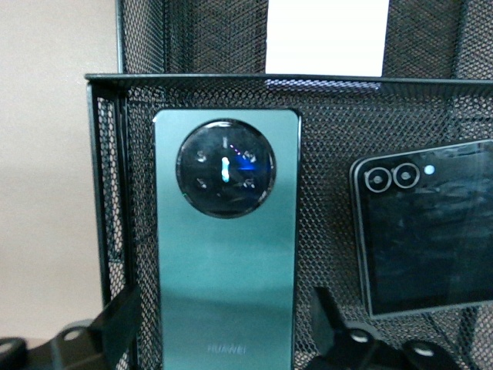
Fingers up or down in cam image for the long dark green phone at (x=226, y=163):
Up
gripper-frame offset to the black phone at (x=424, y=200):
9.5 cm to the right; 5.5 cm up; 1.7 cm back
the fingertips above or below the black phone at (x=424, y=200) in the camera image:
Below
